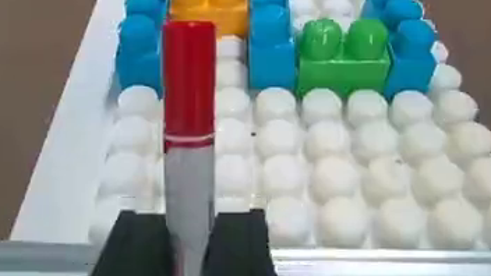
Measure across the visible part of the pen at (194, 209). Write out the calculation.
True size ≈ 1.1 cm
Endpoints: (166, 209), (212, 209)
Apparent size = 212 − 166 = 46 px
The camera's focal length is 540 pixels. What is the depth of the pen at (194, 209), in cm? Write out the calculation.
Distance from the camera = focal length × true size ÷ apparent size = 540 × 1.1 ÷ 46 = 12.9 cm
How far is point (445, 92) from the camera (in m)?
0.381
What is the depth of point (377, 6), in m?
0.420
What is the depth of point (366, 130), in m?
0.349
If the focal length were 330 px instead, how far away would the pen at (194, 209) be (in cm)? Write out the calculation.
Distance from the camera = focal length × true size ÷ apparent size = 330 × 1.1 ÷ 46 = 7.9 cm
